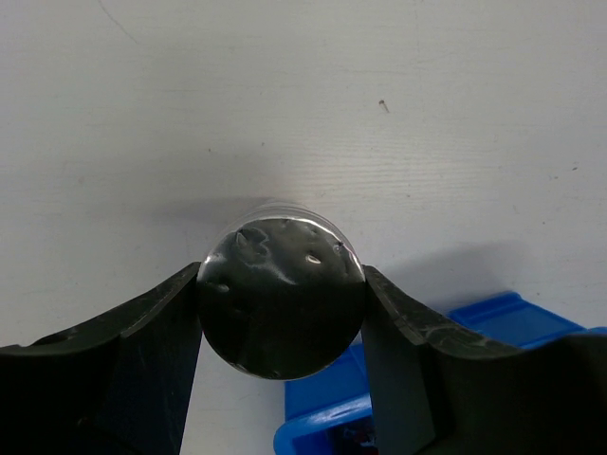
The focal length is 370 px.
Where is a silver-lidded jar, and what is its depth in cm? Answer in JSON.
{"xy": [281, 279], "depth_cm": 12.1}
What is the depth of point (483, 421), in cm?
5.2
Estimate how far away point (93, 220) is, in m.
0.264
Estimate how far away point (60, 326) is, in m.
0.273
